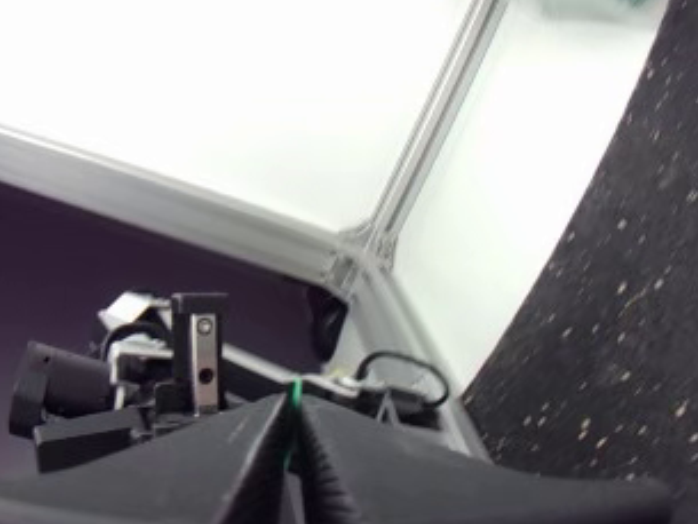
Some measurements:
**What depth does the camera see pixel (518,94) at? (Unit: cm)**
59.3

**Checking: how far is pixel (367,248) from my camera right now? (Unit: cm)**
80.3

**Relative to the camera, is pixel (234,152) nearer than pixel (490,326)?**
No

